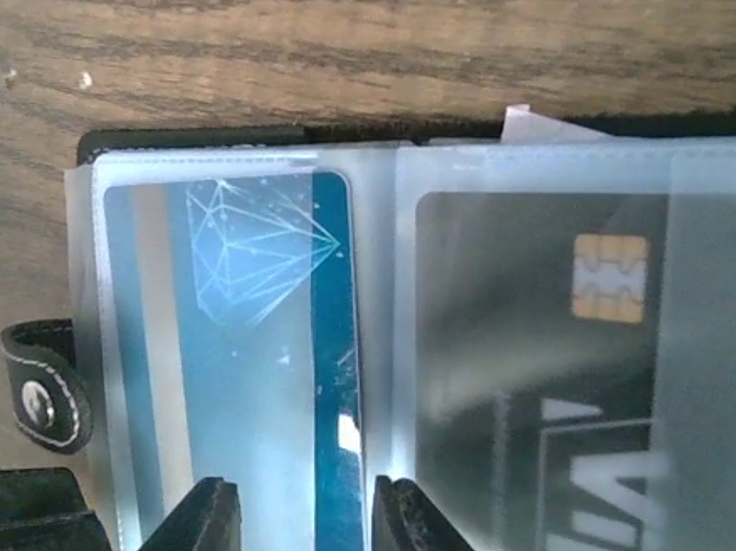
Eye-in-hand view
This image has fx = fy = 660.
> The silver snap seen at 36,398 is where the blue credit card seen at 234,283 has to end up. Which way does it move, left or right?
left
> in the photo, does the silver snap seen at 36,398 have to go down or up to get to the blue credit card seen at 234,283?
up
